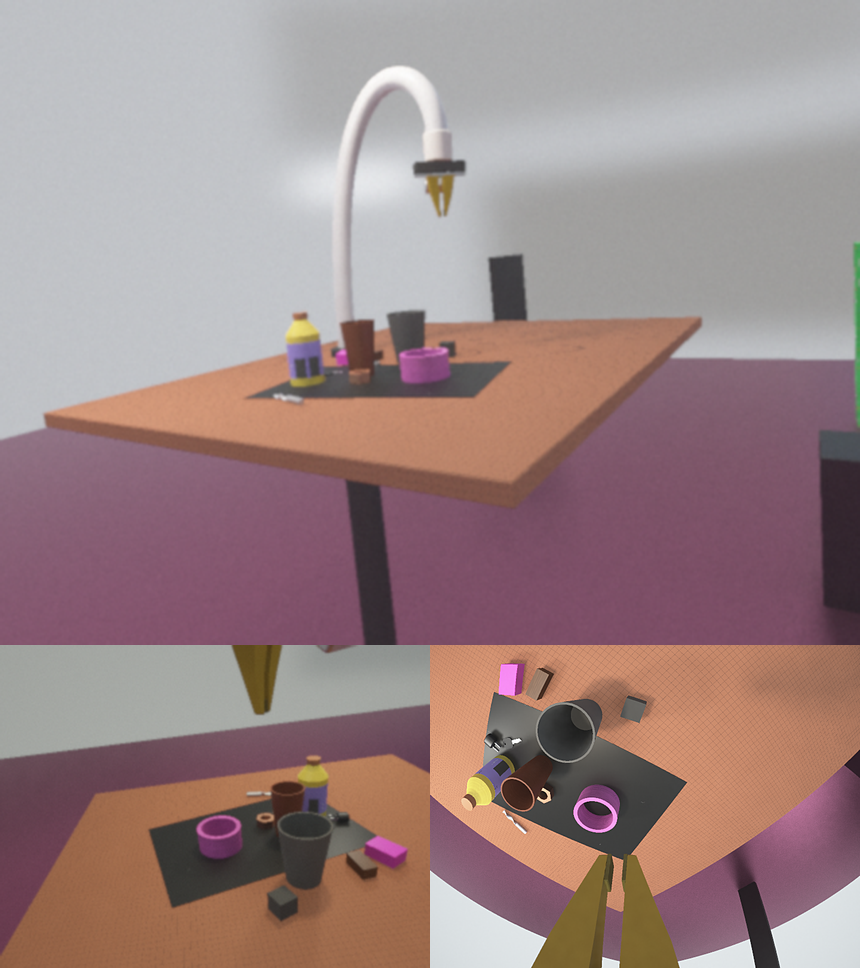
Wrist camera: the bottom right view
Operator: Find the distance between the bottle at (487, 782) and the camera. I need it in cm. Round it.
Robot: 33
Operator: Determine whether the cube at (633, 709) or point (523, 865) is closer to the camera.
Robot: cube at (633, 709)
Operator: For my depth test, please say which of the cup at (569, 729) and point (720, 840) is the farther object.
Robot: point (720, 840)
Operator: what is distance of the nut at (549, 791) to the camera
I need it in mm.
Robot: 432
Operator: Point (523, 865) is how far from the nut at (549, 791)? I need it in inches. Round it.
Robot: 83
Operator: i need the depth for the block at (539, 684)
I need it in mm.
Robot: 298
